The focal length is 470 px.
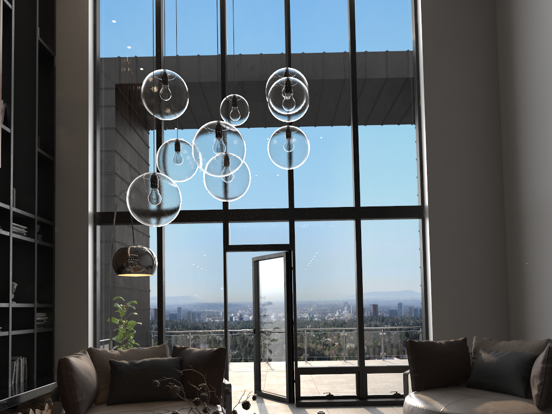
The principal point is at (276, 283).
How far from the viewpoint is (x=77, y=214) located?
5.96 meters

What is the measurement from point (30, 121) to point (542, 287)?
20.0 ft

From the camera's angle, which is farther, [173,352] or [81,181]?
[81,181]

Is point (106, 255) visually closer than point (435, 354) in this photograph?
No

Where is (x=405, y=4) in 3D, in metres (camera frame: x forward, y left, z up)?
(6.34, -1.74, 3.76)

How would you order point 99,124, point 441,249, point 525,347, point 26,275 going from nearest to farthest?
point 525,347, point 26,275, point 441,249, point 99,124

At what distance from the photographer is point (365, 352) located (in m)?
6.11

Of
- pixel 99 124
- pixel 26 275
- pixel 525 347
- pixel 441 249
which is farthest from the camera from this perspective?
pixel 99 124

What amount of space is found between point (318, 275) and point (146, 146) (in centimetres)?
285

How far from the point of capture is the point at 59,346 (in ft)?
19.3

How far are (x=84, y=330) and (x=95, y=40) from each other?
3.82 metres

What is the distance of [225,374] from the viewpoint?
6.00 m

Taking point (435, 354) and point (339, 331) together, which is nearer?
point (435, 354)

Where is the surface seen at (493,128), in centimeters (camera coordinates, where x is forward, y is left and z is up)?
(598, -276, 197)

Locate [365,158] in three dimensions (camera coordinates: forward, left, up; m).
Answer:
(6.24, -1.18, 1.66)

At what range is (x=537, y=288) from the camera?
522 centimetres

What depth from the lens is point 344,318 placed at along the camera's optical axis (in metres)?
6.14

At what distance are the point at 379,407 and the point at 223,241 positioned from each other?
2.84m

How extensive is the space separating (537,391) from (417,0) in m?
5.19

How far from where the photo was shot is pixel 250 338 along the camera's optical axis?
35.2ft

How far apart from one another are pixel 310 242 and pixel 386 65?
2.59 m

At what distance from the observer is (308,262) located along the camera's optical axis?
618 centimetres

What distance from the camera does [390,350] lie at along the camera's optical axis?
6.11 metres
